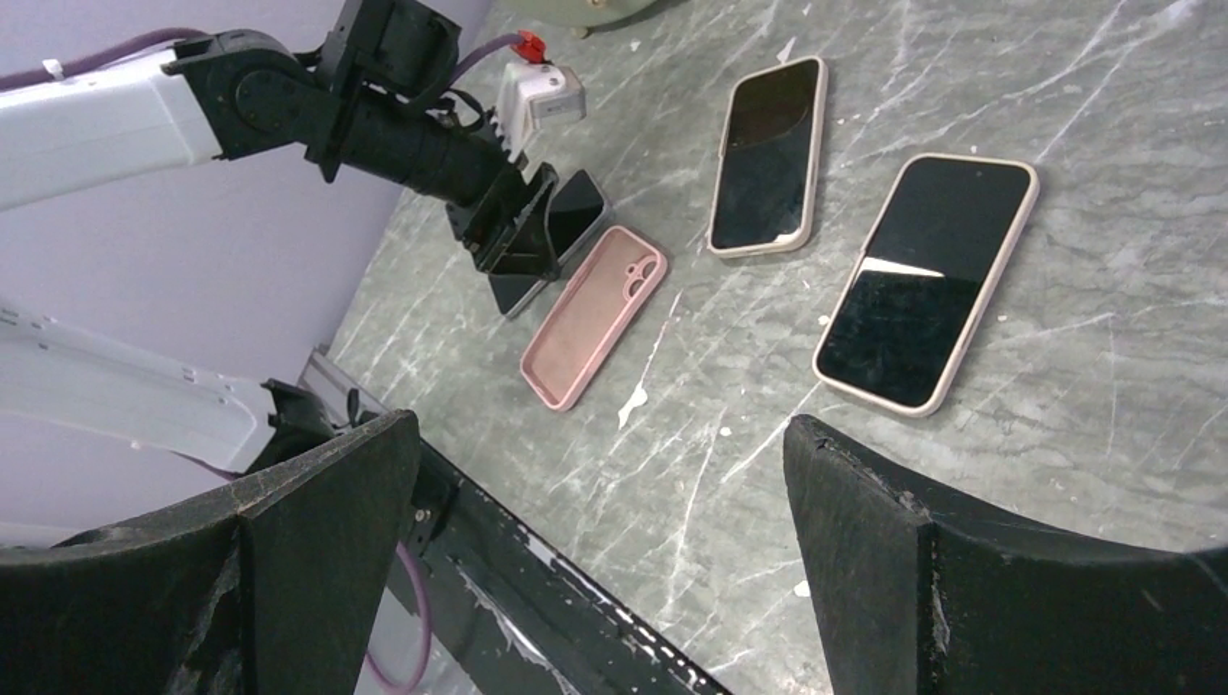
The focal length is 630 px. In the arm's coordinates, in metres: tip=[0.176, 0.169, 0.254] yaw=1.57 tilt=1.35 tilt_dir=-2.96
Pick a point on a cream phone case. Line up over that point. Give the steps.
Cream phone case: pixel (850, 390)
Where the gripper would land: (913, 528)
Error right in the image ≈ -0.018 m
Error up in the image ≈ 0.077 m
Image right, in the arm's axes = (cos(yaw), sin(yaw)) = (cos(1.57), sin(1.57)) = (0.001, 1.000)
Image up, in the arm's axes = (-sin(yaw), cos(yaw)) = (-1.000, 0.001)
Move = error right · image right + error up · image up = -0.018 · (0.001, 1.000) + 0.077 · (-1.000, 0.001) = (-0.077, -0.018) m
Target = tip + move = (0.176, 0.169) + (-0.077, -0.018) = (0.099, 0.151) m
Length of the move = √((-0.077)² + (-0.018)²) = 0.079 m
Lined up before the move (within 0.02 m)? 0.079 ≥ 0.02, so no
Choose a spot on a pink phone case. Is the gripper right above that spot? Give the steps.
Pink phone case: pixel (620, 274)
Where the gripper would land: (913, 528)
Error right in the image ≈ -0.194 m
Error up in the image ≈ 0.218 m
Image right, in the arm's axes = (cos(yaw), sin(yaw)) = (cos(1.57), sin(1.57)) = (0.001, 1.000)
Image up, in the arm's axes = (-sin(yaw), cos(yaw)) = (-1.000, 0.001)
Move = error right · image right + error up · image up = -0.194 · (0.001, 1.000) + 0.218 · (-1.000, 0.001) = (-0.218, -0.194) m
Target = tip + move = (0.176, 0.169) + (-0.218, -0.194) = (-0.042, -0.025) m
Length of the move = √((-0.218)² + (-0.194)²) = 0.292 m
Lined up (within 0.02 m)? 0.292 ≥ 0.02, so no
